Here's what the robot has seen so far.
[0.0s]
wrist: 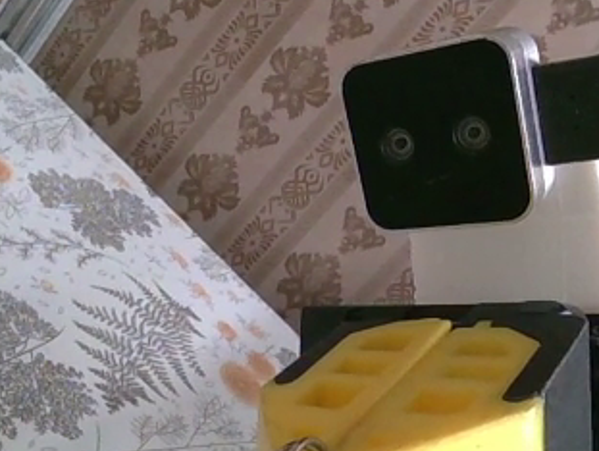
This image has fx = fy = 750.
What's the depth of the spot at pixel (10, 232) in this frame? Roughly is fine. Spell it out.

fifty centimetres

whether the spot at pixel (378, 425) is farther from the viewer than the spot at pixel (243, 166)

no

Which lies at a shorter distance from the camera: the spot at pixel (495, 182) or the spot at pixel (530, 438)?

the spot at pixel (530, 438)

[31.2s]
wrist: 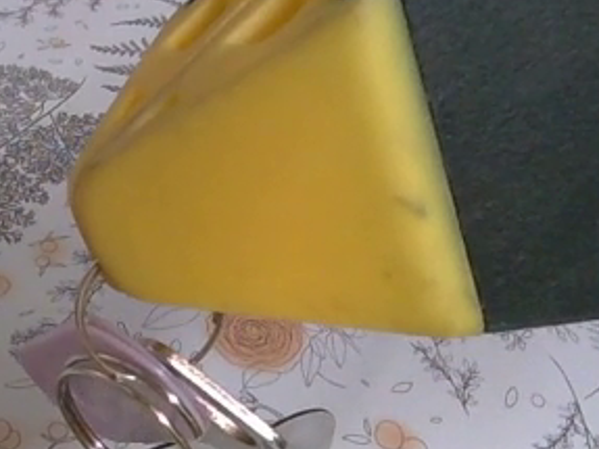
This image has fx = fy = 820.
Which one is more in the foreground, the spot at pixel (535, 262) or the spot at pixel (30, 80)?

the spot at pixel (535, 262)

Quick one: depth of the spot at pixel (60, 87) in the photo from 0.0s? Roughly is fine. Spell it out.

seventy-nine centimetres

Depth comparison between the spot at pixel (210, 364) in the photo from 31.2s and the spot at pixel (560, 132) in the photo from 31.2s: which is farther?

the spot at pixel (210, 364) in the photo from 31.2s

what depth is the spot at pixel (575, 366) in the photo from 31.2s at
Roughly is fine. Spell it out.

thirty-five centimetres

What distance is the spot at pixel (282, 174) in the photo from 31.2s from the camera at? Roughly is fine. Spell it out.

seven centimetres

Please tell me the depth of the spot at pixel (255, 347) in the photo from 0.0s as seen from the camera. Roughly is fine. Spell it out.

sixty-one centimetres

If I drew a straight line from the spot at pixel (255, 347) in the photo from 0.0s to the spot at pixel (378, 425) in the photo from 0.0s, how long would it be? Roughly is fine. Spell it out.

fifty centimetres

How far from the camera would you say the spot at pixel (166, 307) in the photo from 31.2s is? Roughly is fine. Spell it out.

thirty-two centimetres

